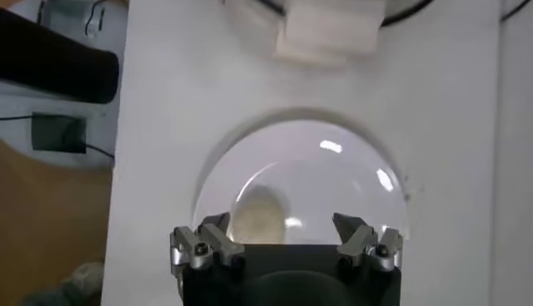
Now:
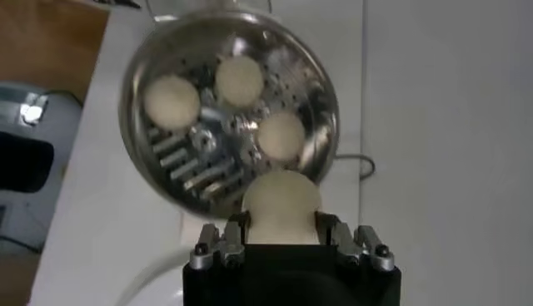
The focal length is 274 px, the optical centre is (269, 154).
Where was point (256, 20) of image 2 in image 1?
out of view
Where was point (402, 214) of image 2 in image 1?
out of view
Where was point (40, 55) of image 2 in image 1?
out of view
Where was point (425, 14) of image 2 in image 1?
out of view
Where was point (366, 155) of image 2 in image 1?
out of view
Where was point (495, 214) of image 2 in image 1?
out of view
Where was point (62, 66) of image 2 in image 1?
out of view
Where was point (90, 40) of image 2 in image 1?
out of view
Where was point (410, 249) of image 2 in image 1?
out of view
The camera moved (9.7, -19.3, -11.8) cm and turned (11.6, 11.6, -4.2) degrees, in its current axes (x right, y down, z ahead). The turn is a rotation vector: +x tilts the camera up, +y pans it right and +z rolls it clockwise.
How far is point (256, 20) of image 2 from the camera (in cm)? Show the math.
Same point in image 1: out of view, so can't triangulate
Depth by eye ≈ 40.1 cm
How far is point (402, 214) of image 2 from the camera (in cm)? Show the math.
Same point in image 1: out of view, so can't triangulate
Depth by eye ≈ 51.1 cm
